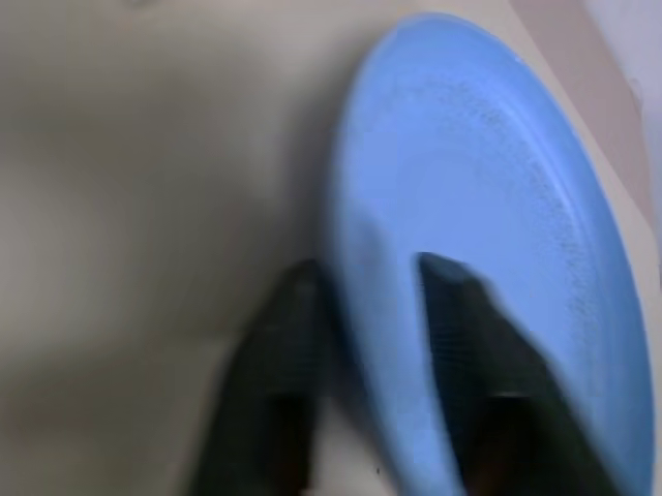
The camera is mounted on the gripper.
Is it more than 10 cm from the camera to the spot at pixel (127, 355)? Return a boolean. False
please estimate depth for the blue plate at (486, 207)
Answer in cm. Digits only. 17.7
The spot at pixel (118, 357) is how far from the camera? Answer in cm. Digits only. 8.1
